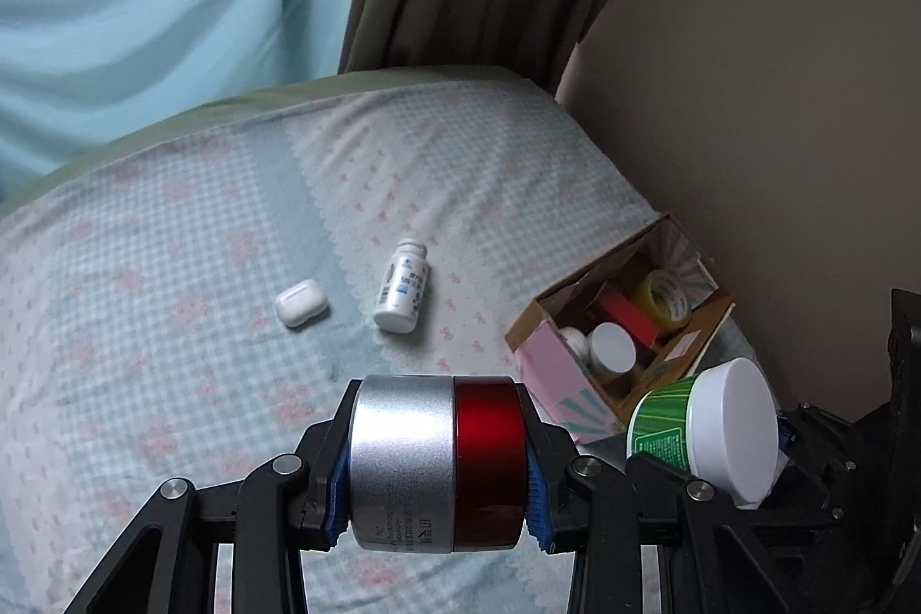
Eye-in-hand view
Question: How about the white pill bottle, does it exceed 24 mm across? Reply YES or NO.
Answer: YES

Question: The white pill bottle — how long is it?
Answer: 114 mm

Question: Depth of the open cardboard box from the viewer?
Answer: 390 mm

